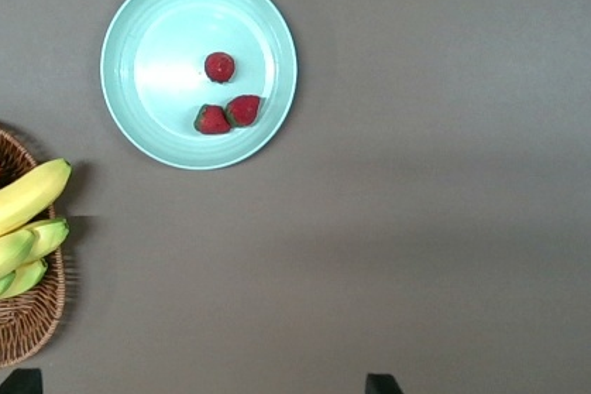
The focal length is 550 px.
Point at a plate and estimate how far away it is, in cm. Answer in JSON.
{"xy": [155, 64], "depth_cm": 56.7}
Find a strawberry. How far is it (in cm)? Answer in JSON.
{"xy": [220, 67], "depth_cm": 54.4}
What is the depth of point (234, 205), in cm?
59.5
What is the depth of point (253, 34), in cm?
55.9
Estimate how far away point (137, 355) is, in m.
0.625
